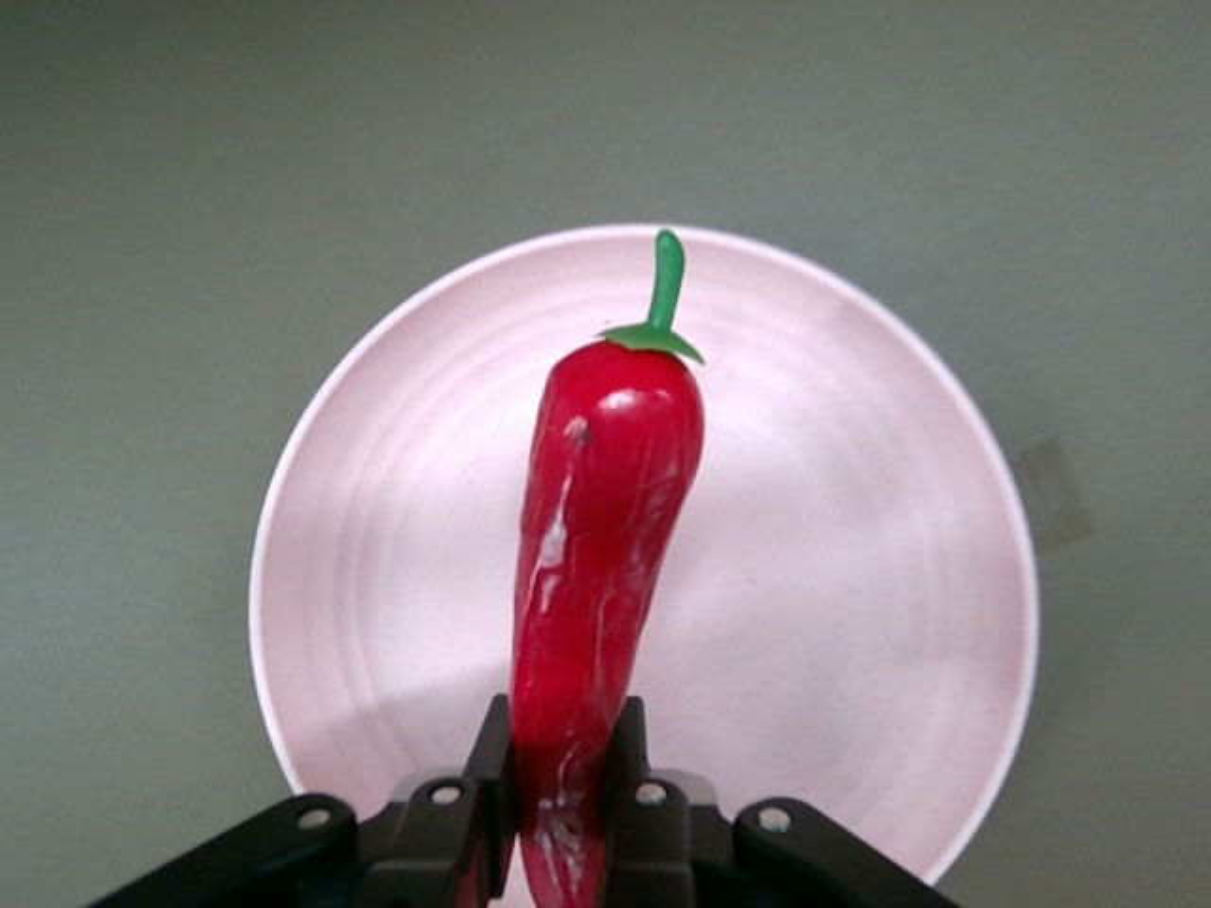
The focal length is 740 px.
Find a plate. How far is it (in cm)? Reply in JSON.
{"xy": [839, 651], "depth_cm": 19.9}
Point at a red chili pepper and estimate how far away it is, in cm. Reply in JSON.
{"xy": [615, 453], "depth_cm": 11.9}
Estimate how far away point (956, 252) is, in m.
0.20
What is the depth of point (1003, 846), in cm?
20.3
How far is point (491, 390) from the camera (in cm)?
20.0
